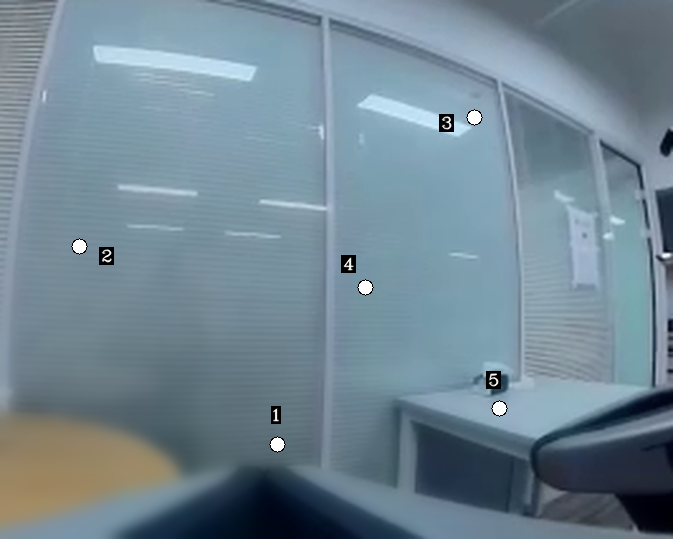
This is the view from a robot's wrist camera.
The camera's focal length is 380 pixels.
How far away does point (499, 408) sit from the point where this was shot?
~129 cm
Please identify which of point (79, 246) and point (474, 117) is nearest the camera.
point (79, 246)
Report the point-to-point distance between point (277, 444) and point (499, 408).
~80 cm
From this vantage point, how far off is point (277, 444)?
~127 cm
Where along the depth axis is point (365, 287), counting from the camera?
~151 cm
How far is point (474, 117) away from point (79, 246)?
~196 cm
